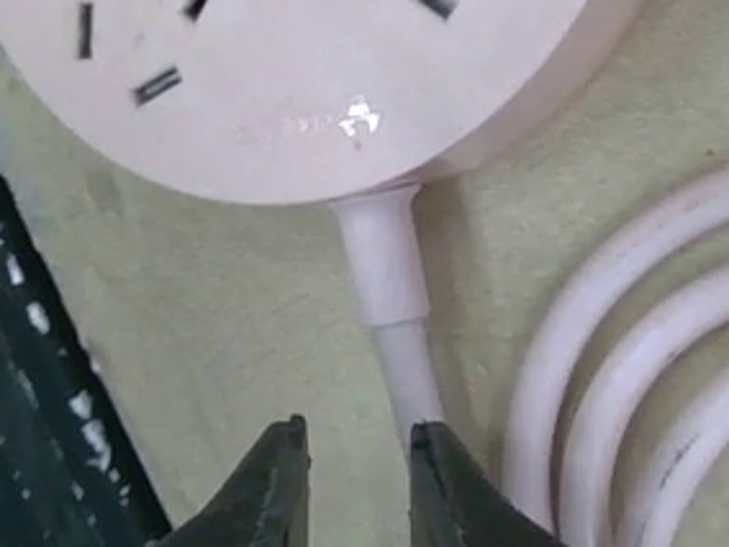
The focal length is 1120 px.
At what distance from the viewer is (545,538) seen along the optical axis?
99 mm

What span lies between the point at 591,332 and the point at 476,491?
0.053 metres

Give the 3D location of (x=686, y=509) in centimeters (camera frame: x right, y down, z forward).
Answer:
(4.3, 3.1, 14.9)

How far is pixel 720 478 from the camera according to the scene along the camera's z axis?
15.7cm

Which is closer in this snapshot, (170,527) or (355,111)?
(355,111)

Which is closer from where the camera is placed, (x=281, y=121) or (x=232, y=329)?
(x=281, y=121)

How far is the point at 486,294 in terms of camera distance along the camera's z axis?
0.546 feet

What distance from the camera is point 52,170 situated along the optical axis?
19.5 centimetres

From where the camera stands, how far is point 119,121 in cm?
15.3

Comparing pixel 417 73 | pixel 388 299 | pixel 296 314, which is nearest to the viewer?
pixel 417 73

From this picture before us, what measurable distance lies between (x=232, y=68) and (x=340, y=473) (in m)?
0.070

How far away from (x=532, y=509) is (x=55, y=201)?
9.7 centimetres

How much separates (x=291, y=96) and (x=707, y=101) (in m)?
0.056

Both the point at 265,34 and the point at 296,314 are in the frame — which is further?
the point at 296,314

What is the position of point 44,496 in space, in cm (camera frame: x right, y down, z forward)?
(-5.8, 4.0, 20.2)

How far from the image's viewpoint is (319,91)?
0.460ft

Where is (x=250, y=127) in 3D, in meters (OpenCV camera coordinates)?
(-0.015, -0.019, 0.145)

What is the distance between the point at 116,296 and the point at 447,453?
8.8cm

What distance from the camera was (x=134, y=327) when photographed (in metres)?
0.193

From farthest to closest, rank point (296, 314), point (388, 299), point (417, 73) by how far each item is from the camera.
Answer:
point (296, 314) > point (388, 299) > point (417, 73)

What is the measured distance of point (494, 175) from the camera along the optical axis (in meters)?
0.163

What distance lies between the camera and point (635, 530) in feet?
0.497
